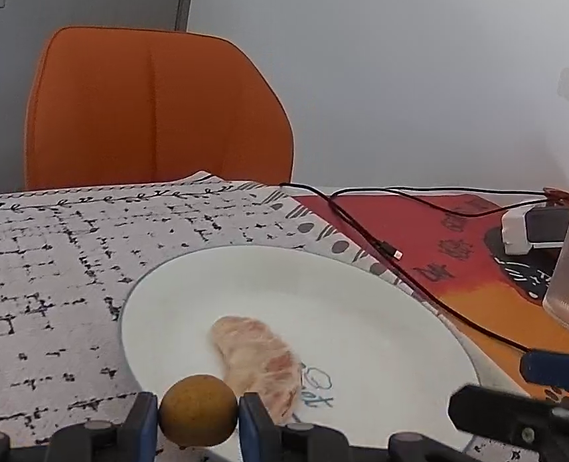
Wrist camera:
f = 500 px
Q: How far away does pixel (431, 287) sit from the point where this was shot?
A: Approx. 45.4 cm
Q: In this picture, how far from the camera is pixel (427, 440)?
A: Approx. 9.6 cm
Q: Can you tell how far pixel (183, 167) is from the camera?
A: Approx. 81.5 cm
